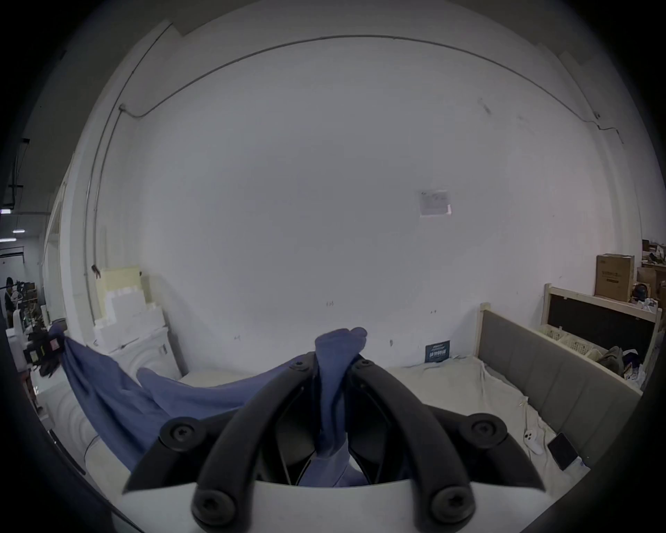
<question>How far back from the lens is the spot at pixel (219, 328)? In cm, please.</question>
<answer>Somewhere near 117.1 centimeters.</answer>
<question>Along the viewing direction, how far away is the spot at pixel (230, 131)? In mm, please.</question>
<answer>Looks like 1056 millimeters.</answer>
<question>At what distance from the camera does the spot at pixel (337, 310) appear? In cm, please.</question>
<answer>The depth is 111.4 centimeters.</answer>
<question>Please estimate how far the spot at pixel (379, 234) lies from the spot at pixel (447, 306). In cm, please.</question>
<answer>They're about 61.7 centimeters apart.</answer>
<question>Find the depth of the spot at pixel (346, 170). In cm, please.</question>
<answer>Depth: 105.8 centimeters.</answer>
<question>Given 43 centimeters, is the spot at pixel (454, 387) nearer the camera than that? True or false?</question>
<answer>false</answer>
